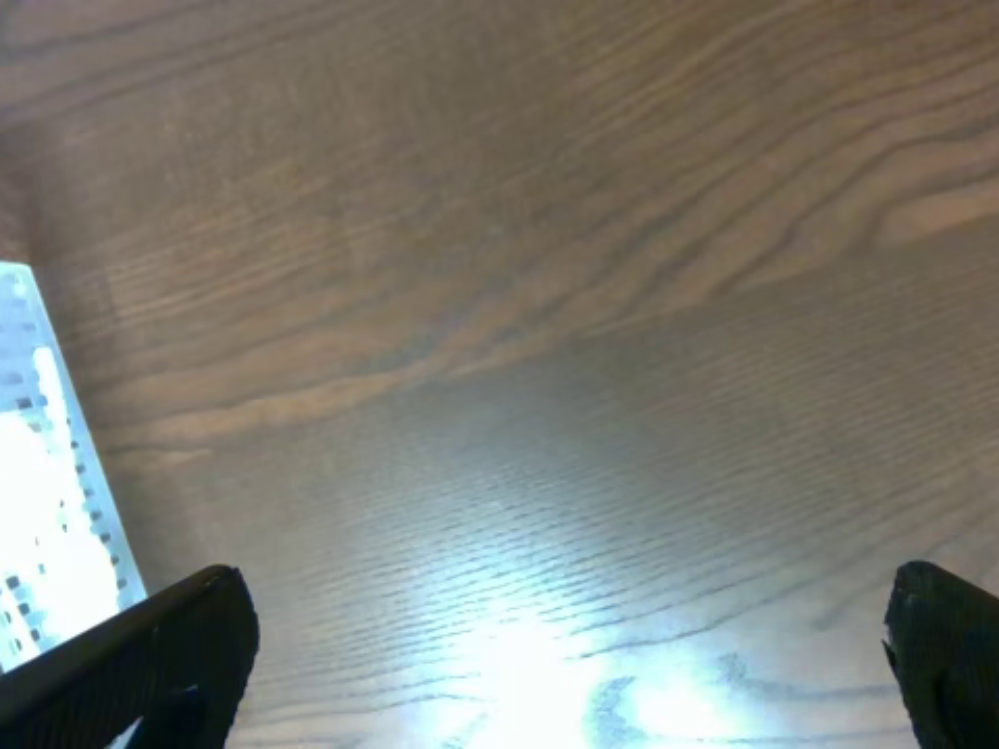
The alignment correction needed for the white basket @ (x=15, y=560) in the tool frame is 26 centimeters left and 14 centimeters down.
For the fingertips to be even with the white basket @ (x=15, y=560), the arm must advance 17 centimeters.
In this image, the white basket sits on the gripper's left.
